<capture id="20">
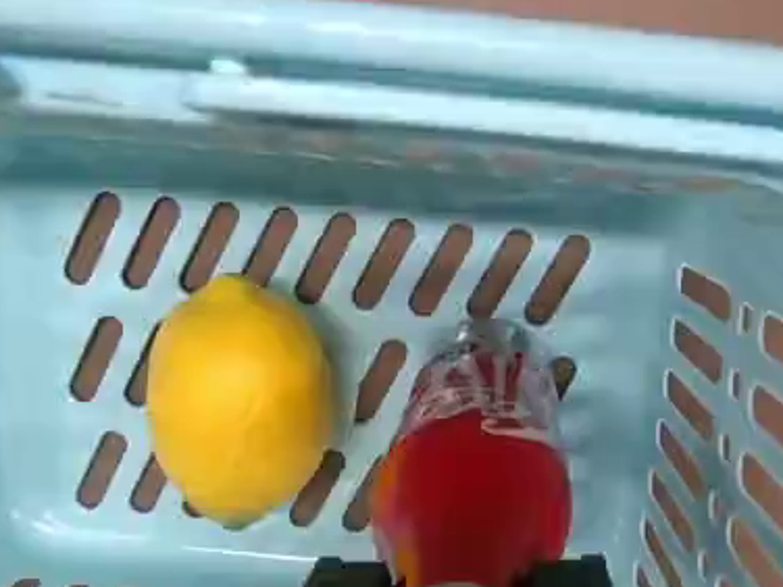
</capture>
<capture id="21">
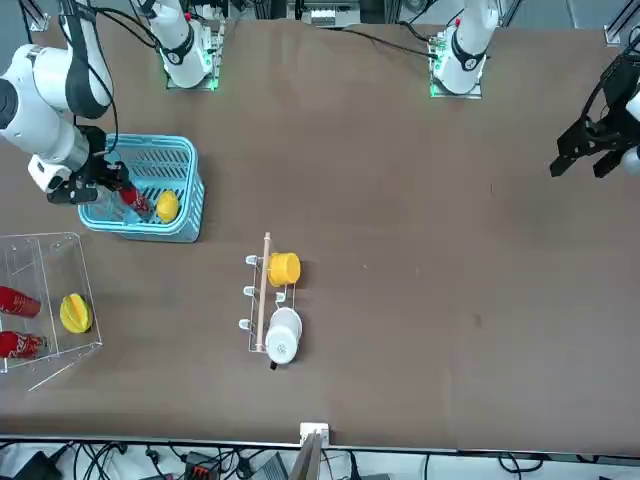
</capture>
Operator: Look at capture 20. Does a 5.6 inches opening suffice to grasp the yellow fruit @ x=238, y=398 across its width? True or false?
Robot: true
